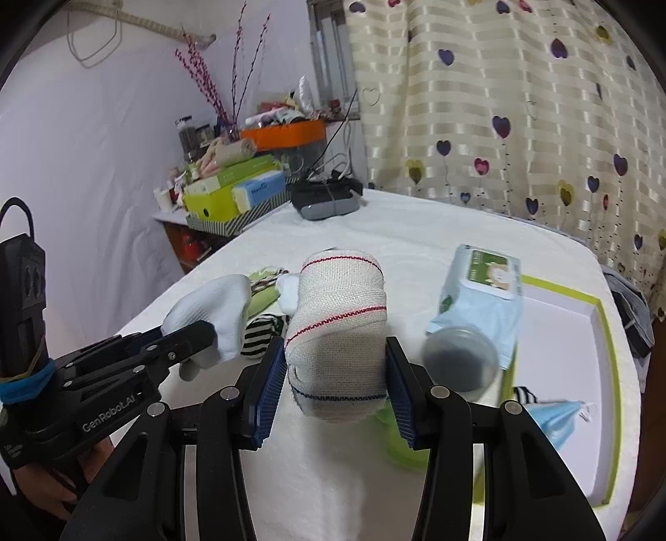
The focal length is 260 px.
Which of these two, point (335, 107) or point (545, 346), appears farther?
point (335, 107)

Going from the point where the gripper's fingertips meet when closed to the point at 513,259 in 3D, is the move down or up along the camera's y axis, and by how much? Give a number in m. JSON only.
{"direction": "up", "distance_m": 0.060}

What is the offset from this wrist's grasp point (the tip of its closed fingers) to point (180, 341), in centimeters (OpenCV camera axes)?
(-9.2, 0.2, 0.4)

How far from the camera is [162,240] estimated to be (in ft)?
3.334

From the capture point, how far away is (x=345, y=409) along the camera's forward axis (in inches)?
3.74

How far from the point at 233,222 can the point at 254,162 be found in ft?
0.703

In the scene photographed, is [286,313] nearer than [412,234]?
Yes

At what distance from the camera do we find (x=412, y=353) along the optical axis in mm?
254

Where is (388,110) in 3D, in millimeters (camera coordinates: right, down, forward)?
(151, -443, 558)

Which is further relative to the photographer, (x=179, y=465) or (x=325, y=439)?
(x=325, y=439)

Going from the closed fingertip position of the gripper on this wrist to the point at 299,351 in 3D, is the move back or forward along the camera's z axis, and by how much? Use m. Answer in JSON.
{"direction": "back", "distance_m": 0.028}

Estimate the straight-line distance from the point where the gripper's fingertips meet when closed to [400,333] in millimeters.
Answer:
171

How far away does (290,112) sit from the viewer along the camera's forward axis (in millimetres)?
723

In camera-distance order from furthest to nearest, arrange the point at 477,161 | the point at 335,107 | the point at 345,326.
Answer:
the point at 335,107
the point at 477,161
the point at 345,326

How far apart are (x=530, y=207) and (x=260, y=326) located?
0.711m

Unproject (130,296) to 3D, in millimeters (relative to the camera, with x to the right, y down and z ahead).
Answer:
(-944, 82, 932)

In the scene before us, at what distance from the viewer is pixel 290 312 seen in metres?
0.295

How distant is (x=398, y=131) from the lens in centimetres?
60.6

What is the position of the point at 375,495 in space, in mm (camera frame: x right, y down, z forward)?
(35, 171, 147)

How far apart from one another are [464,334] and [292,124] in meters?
0.780

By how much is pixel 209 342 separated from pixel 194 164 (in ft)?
3.120

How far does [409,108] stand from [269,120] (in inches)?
18.12

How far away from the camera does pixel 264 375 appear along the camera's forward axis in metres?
0.089

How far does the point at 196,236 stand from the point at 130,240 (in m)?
0.327

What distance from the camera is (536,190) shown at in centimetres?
49.3

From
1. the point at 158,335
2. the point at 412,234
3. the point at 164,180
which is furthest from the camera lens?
the point at 164,180

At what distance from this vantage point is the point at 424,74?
477 mm
